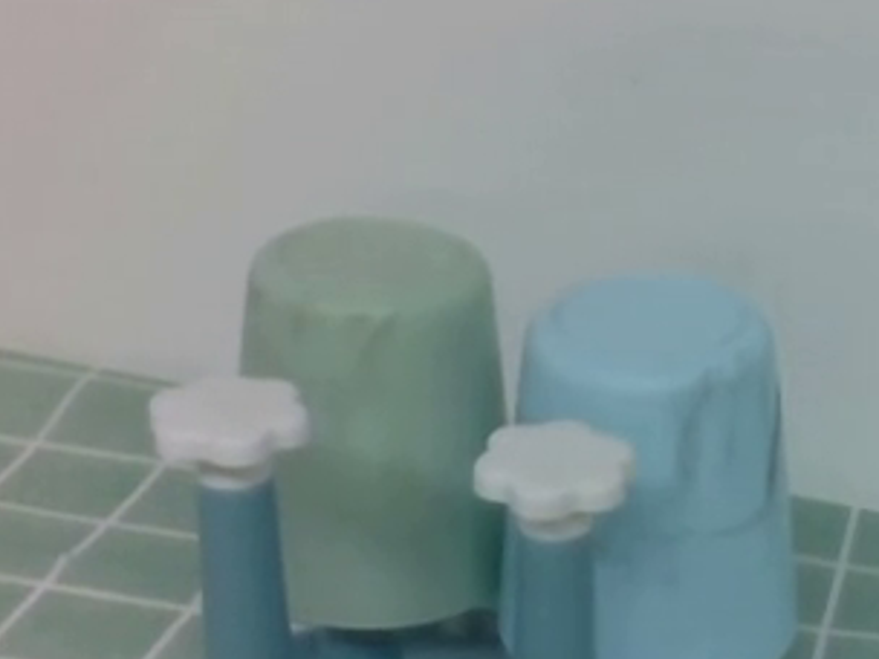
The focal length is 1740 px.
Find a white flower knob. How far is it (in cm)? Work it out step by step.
Pixel: (553, 472)
Endpoints: (475, 481), (628, 481)
Size in pixels = 628 - 475 = 153 px
Actual size ≈ 2.6 cm
Depth = focal length × actual size / size in pixels = 1740 × 2.6 / 153 = 29.6 cm
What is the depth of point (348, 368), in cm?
33.3
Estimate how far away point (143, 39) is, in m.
0.48
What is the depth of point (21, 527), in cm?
46.0
